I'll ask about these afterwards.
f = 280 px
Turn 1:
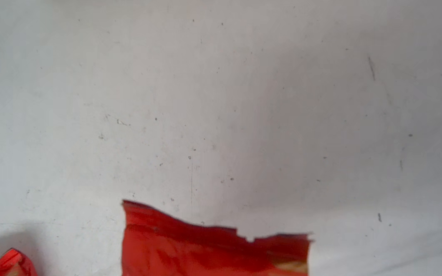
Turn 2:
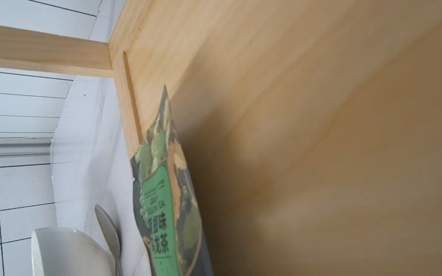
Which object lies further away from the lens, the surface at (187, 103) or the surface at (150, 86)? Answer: surface at (150, 86)
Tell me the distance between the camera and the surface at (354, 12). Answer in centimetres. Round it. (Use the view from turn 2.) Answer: 7
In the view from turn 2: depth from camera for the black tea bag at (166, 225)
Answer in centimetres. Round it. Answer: 11
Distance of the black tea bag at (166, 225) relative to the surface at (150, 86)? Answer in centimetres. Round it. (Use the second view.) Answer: 7
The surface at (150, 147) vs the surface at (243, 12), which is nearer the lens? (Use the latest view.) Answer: surface at (243, 12)
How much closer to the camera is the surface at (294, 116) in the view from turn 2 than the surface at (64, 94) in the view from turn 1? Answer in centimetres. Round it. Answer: 13
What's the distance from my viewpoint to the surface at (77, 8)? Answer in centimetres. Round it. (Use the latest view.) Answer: 30
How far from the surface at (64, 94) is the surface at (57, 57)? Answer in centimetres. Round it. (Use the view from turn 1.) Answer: 3
